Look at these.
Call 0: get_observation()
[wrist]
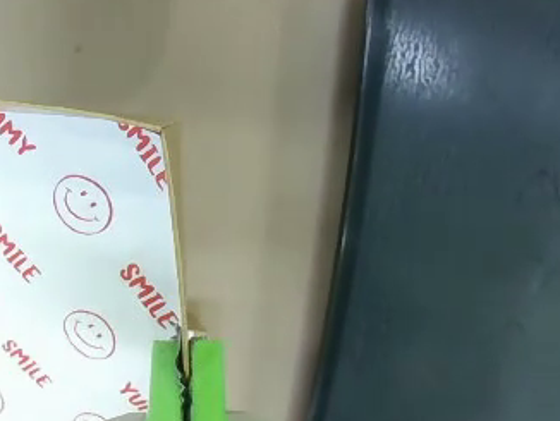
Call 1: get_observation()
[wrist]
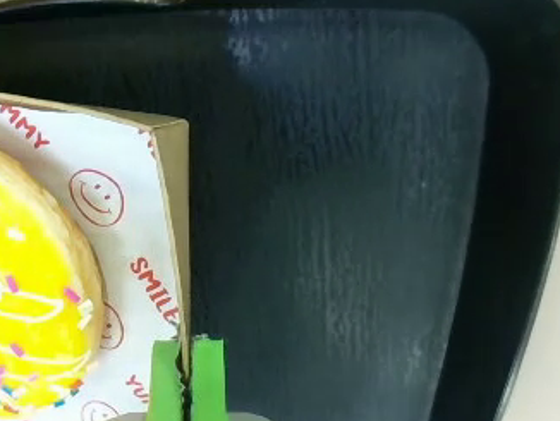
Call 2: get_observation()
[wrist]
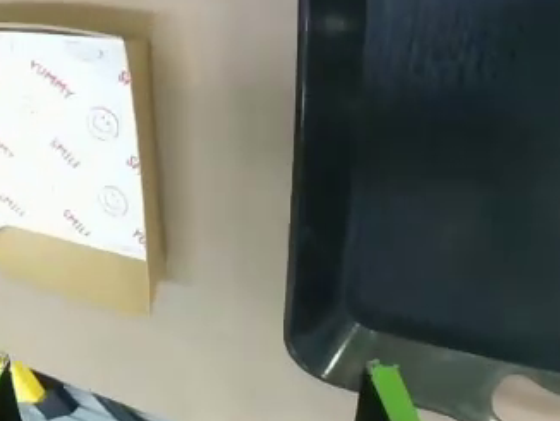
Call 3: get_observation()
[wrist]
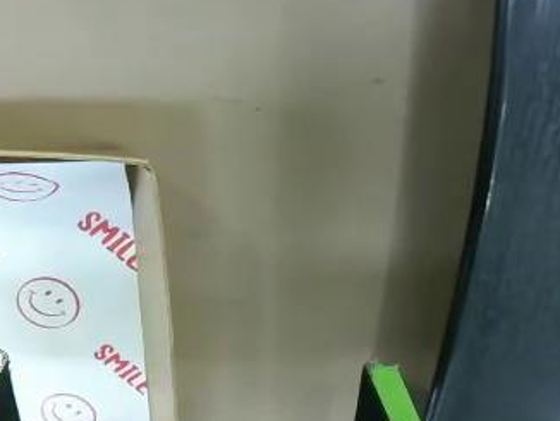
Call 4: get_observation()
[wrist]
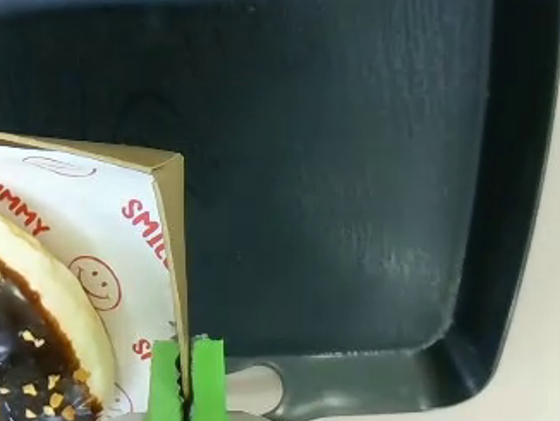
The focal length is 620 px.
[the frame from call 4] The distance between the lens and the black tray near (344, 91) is 235 millimeters.
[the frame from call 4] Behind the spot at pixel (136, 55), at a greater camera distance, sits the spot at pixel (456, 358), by 69 millimeters.
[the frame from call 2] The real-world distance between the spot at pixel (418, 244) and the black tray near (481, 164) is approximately 46 millimeters.
